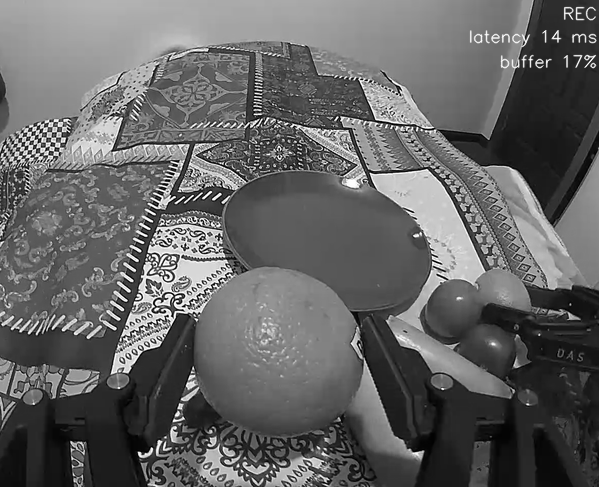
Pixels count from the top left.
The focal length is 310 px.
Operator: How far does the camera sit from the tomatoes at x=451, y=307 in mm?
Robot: 217 mm
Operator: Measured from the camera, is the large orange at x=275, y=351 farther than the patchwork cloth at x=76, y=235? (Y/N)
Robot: N
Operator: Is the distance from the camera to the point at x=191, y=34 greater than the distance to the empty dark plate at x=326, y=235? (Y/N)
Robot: Y
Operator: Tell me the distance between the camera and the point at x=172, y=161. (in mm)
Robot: 367 mm
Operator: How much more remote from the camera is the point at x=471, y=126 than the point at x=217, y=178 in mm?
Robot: 1644 mm
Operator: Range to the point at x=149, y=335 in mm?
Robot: 188 mm
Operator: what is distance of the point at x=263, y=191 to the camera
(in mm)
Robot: 316 mm
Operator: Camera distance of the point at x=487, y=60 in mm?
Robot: 1552 mm
